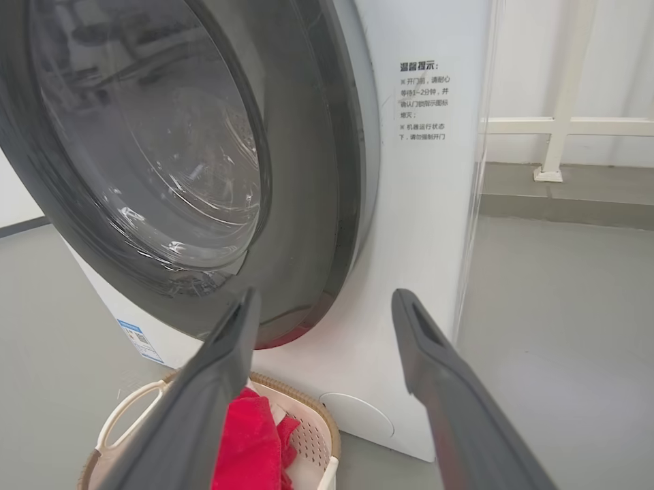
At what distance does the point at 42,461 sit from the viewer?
1.801ft

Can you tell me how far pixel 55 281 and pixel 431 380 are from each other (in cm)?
145.5

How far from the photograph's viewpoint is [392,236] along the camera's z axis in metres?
0.29

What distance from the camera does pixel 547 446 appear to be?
48.7 centimetres

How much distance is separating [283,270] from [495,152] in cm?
117.2

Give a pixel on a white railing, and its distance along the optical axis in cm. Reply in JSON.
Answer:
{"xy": [616, 127], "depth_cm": 97.6}

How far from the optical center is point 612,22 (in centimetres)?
94.6

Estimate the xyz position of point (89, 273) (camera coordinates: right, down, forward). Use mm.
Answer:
(-430, 50, 577)

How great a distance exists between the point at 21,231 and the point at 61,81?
1799 mm

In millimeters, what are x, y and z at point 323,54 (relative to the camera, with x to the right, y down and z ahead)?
(-3, -105, 192)

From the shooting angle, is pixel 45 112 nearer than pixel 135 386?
Yes

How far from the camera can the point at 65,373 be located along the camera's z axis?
0.74 meters

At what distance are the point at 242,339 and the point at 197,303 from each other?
0.35m

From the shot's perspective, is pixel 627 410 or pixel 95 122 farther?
pixel 627 410

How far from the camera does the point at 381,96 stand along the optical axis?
237mm

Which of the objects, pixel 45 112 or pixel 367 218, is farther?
pixel 45 112

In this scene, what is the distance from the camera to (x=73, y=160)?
41.9 centimetres

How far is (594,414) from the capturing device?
0.52 m
